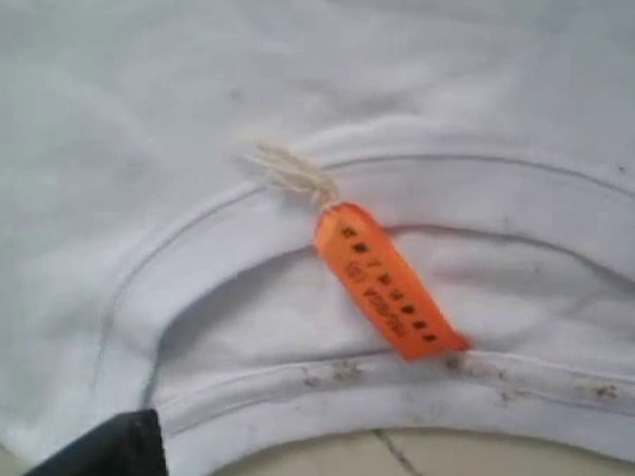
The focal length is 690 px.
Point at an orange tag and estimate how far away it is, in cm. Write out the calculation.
Position in the image: (356, 246)
Opposite edges: (328, 209), (434, 352)
Span in pixels = sqrt((434 - 328)^2 + (352 - 209)^2) = 178 px
Real span: about 4.2 cm
Distance = focal length * real span / span in pixels = 690 * 4.2 / 178 = 16.3 cm
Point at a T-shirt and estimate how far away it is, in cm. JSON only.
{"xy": [609, 155], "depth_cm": 15.2}
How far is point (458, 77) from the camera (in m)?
0.153
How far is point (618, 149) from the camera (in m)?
0.151
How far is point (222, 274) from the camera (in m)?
0.177
